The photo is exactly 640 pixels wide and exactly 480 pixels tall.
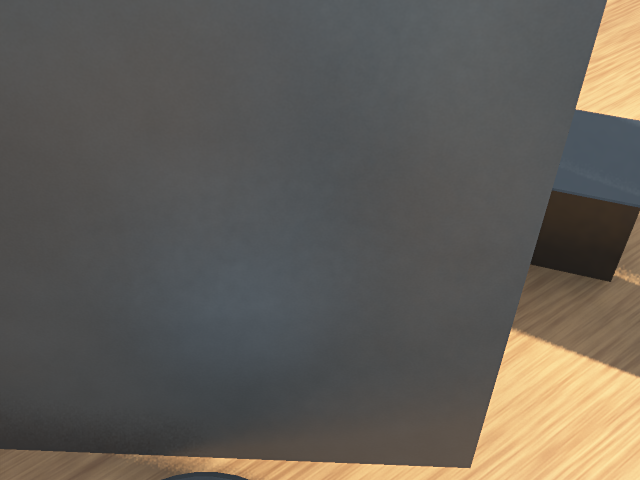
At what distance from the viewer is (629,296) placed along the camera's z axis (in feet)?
1.249

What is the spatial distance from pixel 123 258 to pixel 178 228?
2.3 centimetres

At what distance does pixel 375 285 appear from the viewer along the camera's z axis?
0.238 m

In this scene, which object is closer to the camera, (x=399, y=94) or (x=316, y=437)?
(x=399, y=94)

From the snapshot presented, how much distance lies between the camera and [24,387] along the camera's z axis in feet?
0.935

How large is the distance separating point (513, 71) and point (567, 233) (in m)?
0.208

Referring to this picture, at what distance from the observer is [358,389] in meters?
0.277

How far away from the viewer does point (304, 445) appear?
0.306 meters

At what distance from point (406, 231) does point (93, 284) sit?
0.329ft

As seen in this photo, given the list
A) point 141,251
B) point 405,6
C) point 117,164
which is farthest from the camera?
point 141,251

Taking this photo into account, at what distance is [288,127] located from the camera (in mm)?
197

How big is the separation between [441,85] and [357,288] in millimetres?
77

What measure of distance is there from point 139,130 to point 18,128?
3.2cm

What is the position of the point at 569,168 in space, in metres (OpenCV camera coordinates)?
(0.120, -0.034, 0.370)

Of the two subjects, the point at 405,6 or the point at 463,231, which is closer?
the point at 405,6

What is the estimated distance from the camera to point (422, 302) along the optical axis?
0.243 metres

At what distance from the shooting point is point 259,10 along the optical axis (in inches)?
6.86

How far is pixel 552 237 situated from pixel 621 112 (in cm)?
16.1

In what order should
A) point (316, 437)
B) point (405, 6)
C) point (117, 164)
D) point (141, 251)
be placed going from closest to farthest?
1. point (405, 6)
2. point (117, 164)
3. point (141, 251)
4. point (316, 437)

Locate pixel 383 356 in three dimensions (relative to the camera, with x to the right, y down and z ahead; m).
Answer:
(0.022, 0.040, 0.263)

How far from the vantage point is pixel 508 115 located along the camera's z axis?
0.192 meters

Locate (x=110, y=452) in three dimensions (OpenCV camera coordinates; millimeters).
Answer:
(-86, 87, 316)

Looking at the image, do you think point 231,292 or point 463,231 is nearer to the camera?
point 463,231
